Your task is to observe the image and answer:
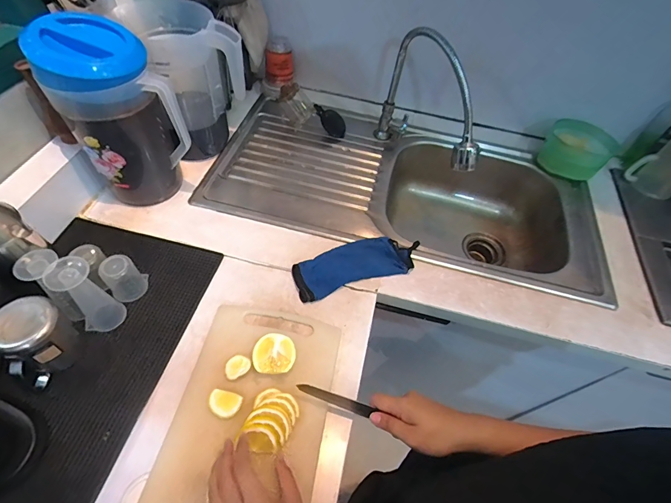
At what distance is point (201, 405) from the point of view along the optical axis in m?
0.507

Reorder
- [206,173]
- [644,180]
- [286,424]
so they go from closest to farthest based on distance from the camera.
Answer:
[286,424]
[206,173]
[644,180]

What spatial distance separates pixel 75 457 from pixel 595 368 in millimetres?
911

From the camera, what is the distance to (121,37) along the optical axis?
0.546 metres

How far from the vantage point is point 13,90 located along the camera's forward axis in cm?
59.1

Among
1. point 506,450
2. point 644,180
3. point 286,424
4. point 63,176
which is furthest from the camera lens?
point 644,180

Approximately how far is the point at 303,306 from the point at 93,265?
13.54 inches

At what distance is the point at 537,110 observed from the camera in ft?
3.030

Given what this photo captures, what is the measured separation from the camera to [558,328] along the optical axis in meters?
0.622

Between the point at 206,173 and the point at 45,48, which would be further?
the point at 206,173

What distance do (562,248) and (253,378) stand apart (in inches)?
29.65

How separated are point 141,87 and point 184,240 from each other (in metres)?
0.264

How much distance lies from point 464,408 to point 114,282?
959 mm

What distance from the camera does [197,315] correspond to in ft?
1.954

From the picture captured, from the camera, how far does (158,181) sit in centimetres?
70.9

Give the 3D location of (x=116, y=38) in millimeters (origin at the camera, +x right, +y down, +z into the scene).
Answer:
(-331, -322, 540)

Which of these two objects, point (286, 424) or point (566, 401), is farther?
point (566, 401)

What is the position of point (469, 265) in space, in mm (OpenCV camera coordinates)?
(259, 27, 693)

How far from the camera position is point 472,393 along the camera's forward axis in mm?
984

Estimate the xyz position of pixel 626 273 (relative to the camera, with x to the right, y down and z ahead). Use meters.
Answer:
(0.585, 0.044, 0.720)

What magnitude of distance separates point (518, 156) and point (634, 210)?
0.289 metres

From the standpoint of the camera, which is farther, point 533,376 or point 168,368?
point 533,376

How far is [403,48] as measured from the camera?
754 mm
